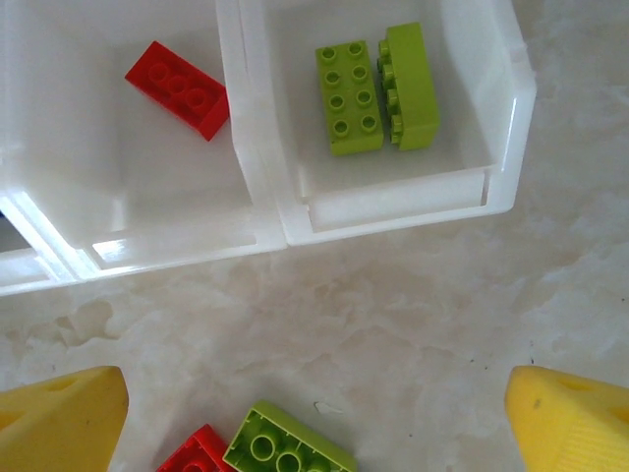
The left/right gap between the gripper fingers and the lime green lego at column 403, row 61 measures 5.0 cm to the right.
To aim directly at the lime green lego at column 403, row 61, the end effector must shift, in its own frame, up.
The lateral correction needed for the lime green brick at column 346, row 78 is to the right.
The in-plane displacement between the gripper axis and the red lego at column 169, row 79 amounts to 9.1 cm to the left and 5.8 cm up.
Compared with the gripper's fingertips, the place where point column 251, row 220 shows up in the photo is higher.
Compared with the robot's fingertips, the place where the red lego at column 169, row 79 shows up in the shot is higher.
